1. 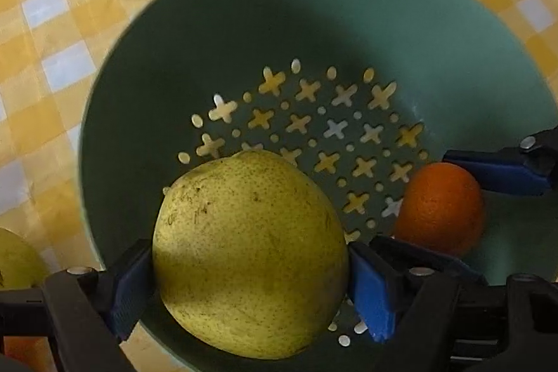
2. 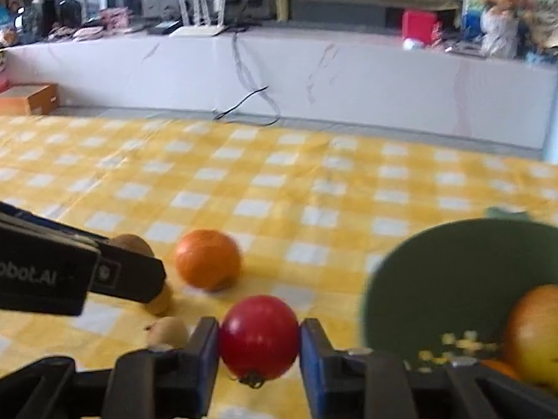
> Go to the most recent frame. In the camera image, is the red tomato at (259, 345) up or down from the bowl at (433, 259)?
down
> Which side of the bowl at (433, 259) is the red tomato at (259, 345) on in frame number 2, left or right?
left
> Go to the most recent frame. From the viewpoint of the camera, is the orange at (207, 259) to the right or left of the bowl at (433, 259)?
left
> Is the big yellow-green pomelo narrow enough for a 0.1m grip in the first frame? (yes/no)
yes
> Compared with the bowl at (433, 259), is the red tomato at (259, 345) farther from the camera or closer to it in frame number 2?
closer
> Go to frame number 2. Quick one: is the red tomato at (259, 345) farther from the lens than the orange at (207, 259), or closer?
closer
